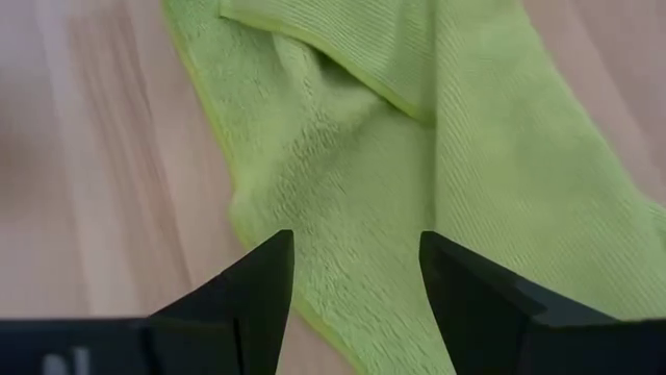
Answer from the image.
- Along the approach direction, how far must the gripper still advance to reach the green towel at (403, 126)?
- Close to 0.073 meters.
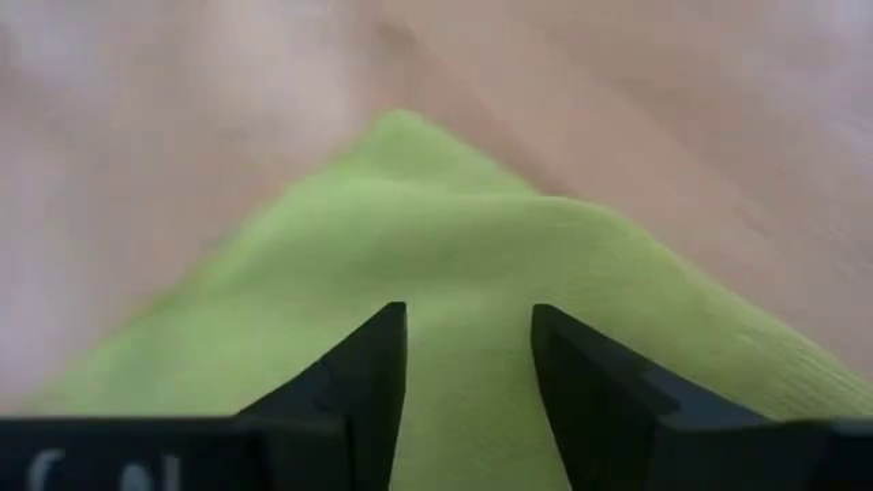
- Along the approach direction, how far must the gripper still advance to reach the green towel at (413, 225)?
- Close to 0.040 meters.
